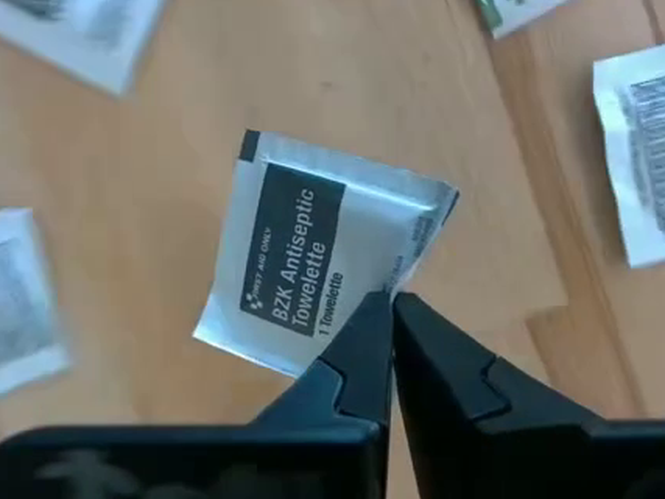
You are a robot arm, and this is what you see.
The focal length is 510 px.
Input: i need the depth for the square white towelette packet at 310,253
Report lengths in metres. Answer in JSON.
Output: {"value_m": 0.116}
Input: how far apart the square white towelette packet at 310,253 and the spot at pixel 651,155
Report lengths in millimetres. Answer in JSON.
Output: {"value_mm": 97}
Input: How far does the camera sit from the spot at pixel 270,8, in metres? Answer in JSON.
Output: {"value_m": 0.140}
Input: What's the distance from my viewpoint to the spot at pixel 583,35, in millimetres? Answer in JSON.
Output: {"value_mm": 132}
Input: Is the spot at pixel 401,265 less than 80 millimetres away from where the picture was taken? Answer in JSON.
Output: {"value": false}
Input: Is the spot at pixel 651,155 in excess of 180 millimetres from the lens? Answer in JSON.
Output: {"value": false}
